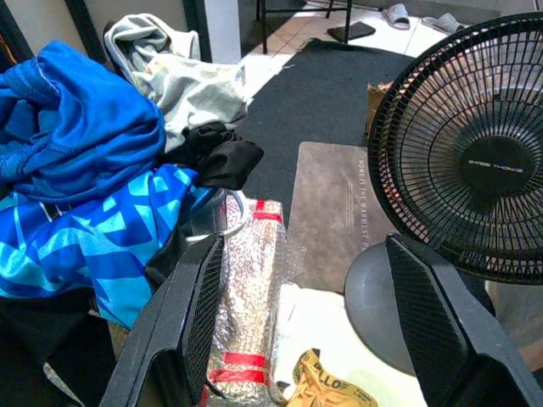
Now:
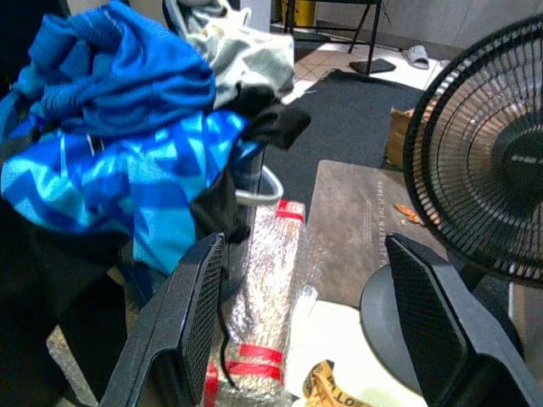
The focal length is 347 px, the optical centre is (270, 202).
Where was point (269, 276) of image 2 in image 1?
[249, 283]
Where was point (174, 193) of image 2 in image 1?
[127, 261]
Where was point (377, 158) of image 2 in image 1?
[357, 134]
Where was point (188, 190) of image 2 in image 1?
[141, 255]
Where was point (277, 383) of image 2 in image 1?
[262, 386]
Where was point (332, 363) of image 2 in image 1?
[318, 350]
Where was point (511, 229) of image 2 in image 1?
[471, 225]
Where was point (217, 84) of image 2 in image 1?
[166, 127]
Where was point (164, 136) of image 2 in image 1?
[112, 204]
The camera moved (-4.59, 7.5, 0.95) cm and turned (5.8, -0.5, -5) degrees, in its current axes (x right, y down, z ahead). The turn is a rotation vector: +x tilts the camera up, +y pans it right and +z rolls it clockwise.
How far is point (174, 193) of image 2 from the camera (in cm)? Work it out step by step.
In image 1: (127, 261)
Lens distortion: small
Without the rotation = (127, 261) rotated by (-5.8, 0.5, 5) degrees = (121, 285)
Parallax in y = 285 − 193 = 92 px
Pixels from centre = 285 − 202 = 83 px
Depth = (focal length × move down − pixels from centre × move ahead) ÷ parallax = (347 × 7.5 − 83 × 0.95) ÷ 92 = (2602.5 − 78.85) ÷ 92 = 2523.65 ÷ 92 = 27.4 cm
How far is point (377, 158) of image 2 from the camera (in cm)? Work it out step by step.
In image 1: (357, 134)
Lens distortion: small
Without the rotation = (357, 134) rotated by (-5.8, 0.5, 5) degrees = (363, 178)
Parallax in y = 178 − 158 = 20 px
Pixels from centre = 178 − 202 = -24 px
Depth = (focal length × move down − pixels from centre × move ahead) ÷ parallax = (347 × 7.5 − (-24) × 0.95) ÷ 20 = (2602.5 − (-22.8)) ÷ 20 = 2625.3 ÷ 20 = 131.3 cm
